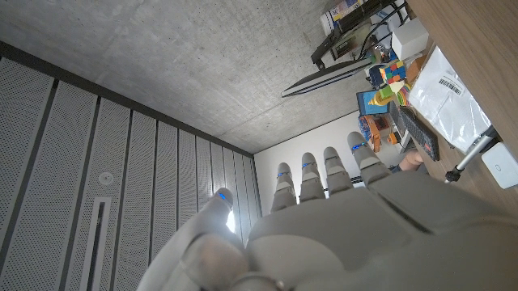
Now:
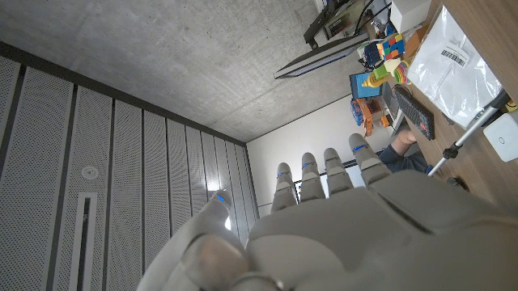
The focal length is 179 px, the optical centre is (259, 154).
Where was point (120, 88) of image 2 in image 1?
[138, 100]
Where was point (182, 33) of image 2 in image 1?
[197, 52]
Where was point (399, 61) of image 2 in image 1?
[403, 83]
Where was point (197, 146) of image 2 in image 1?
[206, 156]
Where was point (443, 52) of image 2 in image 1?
[440, 81]
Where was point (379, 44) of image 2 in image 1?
[381, 69]
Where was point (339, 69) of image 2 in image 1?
[346, 86]
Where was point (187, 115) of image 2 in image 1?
[198, 126]
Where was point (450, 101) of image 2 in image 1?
[449, 126]
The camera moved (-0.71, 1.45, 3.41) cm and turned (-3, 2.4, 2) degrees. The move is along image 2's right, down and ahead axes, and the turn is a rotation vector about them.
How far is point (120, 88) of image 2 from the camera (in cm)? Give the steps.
Same point in image 1: (138, 100)
Lens distortion: small, but non-square pixels can throw off triangulation
Depth by eye ≈ 131.1 cm
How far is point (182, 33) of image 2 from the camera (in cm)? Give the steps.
Same point in image 1: (197, 52)
Lens distortion: small, but non-square pixels can throw off triangulation
Depth by eye ≈ 105.8 cm
